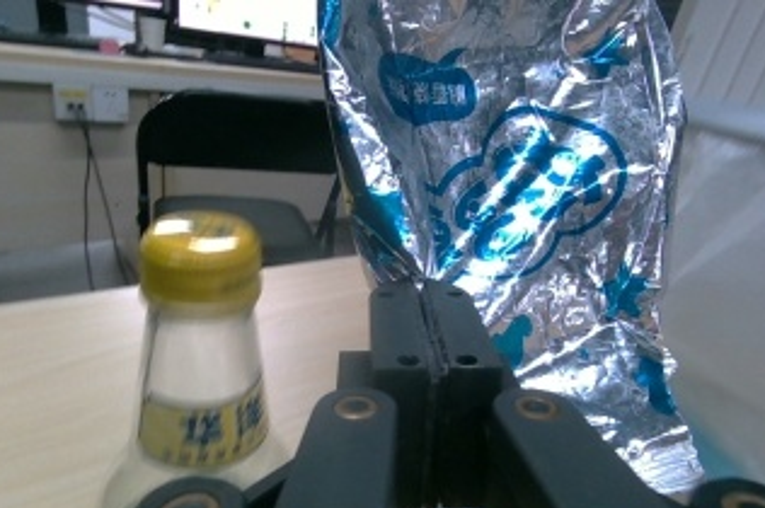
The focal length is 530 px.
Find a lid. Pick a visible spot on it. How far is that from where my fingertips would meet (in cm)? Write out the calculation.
Where the fingertips would meet: pixel (410, 325), depth ~ 11.4 cm
Lid: pixel (199, 245), depth ~ 11.9 cm
Forward = object depth - fingertip depth = 11.9 - 11.4 = 0.5 cm
Right of the fingertips ~ -4.7 cm
Down from the fingertips ~ -1.8 cm
Distance = sqrt(forward**2 + right**2 + down**2) = sqrt(0.5**2 + (-4.7)**2 + (-1.8)**2) = 5.1 cm
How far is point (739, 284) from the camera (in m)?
0.18
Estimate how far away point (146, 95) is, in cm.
143.3
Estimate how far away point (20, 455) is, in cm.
31.6
